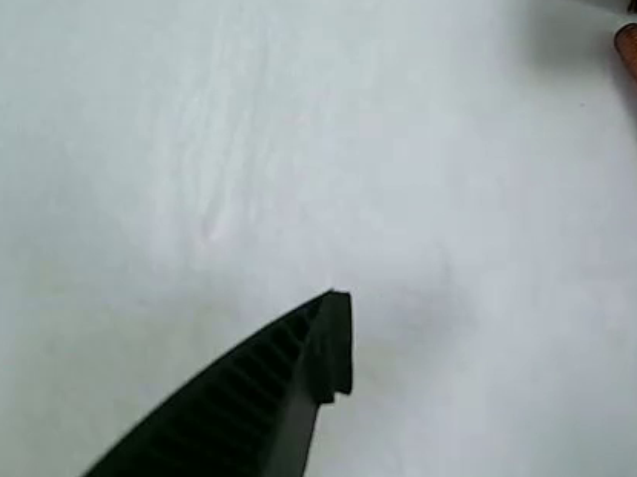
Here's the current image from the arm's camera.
Tell me if the spot at pixel (91, 31) is farther away than the spot at pixel (241, 301). Write 1 for yes and 0 for no. 1
What's the z-distance of the spot at pixel (138, 309) from the camera? (Unit: meters) Just the number. 0.211
The spot at pixel (218, 240) is less than 0.3 m from camera, true? Write 1 for yes and 0 for no. 1
Report the point-to-point distance between the spot at pixel (97, 279) and the spot at pixel (218, 240). (Unit: meters) Just the number. 0.039
How far is the spot at pixel (616, 78) from me, looking through this camera? (Unit: meters) Just the number. 0.204
Does the spot at pixel (97, 279) lie beyond 0.4 m of the camera? Write 1 for yes and 0 for no. 0
Find the depth of the spot at pixel (89, 100). (Unit: meters) Just the number. 0.246
